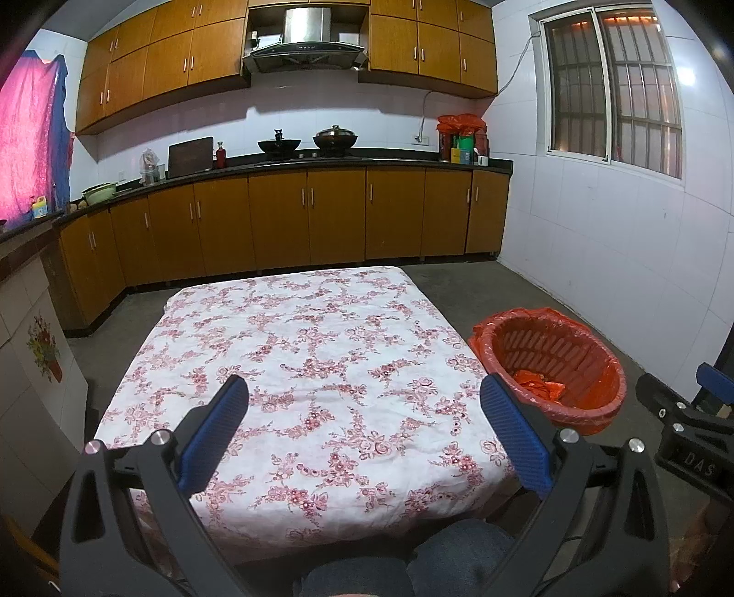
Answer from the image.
What is the depth value of the surface at <201, 312>? No need to be exact.
Approximately 50 cm.
Check if the surface at <425, 233> is closer to camera than the surface at <317, 190>. True or false?
False.
Assess if the surface at <430, 485> is at a larger distance from the camera than the surface at <474, 257>. True or false?
False.
What's the range from the camera to the surface at <312, 537>? No need to be exact.
Approximately 18 cm.
What's the distance between the surface at <430, 485> and the surface at <201, 312>? No need to be exact.
Approximately 50 cm.
Is the gap between the camera and the surface at <388, 497> smaller than 33 cm? True or false?
True.
The surface at <388, 497> is how far from the surface at <425, 233>? No need to be exact.
Approximately 193 cm.
